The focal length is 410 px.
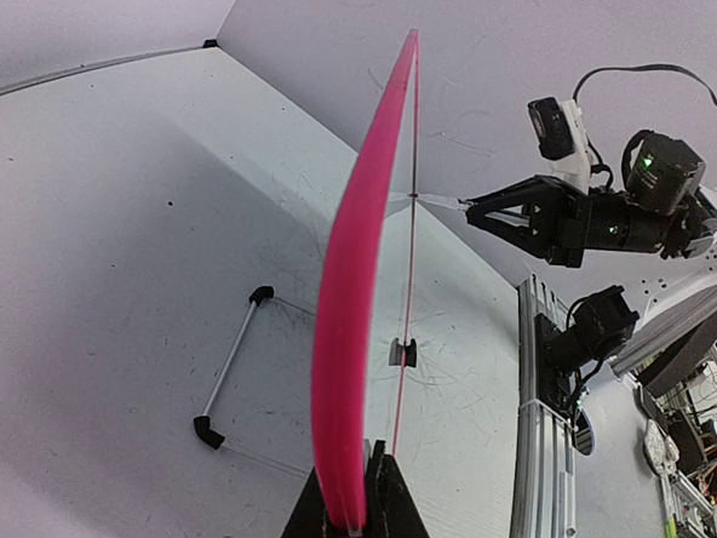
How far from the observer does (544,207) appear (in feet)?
1.104

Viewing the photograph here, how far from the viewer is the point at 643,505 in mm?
521

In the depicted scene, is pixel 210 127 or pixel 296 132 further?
pixel 296 132

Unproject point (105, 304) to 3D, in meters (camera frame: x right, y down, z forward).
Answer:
(-0.190, 0.028, 0.270)

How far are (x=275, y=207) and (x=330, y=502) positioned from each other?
42.4 centimetres

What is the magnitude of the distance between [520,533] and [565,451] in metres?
0.160

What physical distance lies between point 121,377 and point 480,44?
640 mm

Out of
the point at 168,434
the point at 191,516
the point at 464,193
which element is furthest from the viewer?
the point at 464,193

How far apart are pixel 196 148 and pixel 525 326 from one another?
0.551 meters

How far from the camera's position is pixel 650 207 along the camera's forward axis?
0.304 meters

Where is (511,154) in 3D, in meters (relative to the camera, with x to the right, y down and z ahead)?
(0.255, -0.190, 0.637)

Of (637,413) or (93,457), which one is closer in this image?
(93,457)

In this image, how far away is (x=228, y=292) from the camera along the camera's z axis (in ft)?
1.143

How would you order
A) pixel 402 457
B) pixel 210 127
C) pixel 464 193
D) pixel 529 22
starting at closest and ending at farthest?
pixel 402 457 < pixel 210 127 < pixel 529 22 < pixel 464 193

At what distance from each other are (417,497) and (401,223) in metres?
0.398

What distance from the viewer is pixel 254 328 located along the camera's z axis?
34.2 cm

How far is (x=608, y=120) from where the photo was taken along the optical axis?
0.556 meters

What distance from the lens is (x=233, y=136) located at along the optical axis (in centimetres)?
49.9

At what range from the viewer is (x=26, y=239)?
9.91 inches

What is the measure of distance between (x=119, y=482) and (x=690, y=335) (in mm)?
1352

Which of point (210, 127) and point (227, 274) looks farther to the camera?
point (210, 127)

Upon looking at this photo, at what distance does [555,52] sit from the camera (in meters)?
0.533

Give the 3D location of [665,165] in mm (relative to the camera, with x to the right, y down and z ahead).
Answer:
(255, -84, 269)
